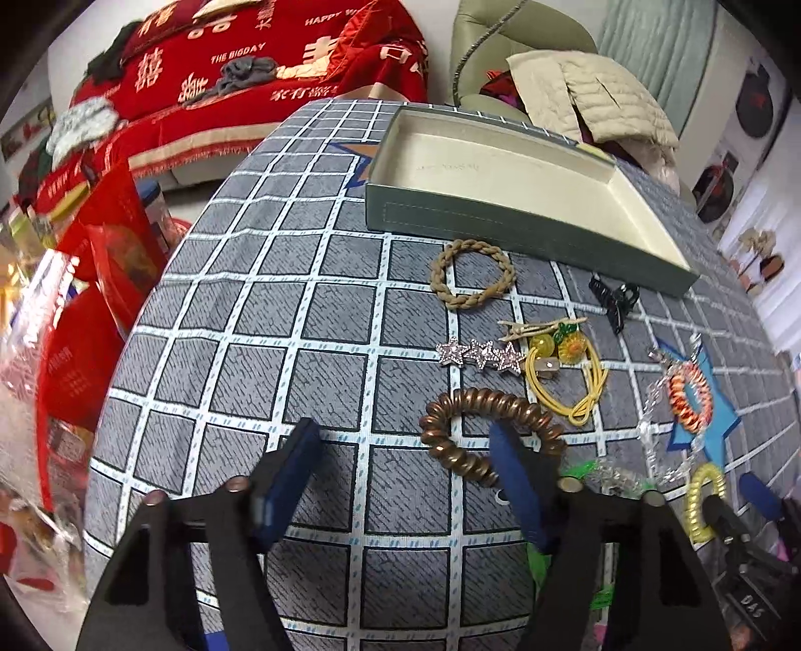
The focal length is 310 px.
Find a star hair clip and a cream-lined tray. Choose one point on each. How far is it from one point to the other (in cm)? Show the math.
Star hair clip: at (504, 360), depth: about 14.4 cm
Cream-lined tray: at (449, 175), depth: about 24.5 cm
Offset in the image plane: about 15.8 cm
Depth offset = 24.5 - 14.4 = 10.1 cm
Straight-line distance = sqrt(offset in the image plane^2 + depth offset^2) = sqrt(15.8^2 + 10.1^2) = 18.8 cm
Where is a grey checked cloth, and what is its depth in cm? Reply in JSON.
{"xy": [282, 313], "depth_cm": 15.5}
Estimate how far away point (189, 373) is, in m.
0.129
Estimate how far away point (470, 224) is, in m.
0.183
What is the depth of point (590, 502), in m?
0.063
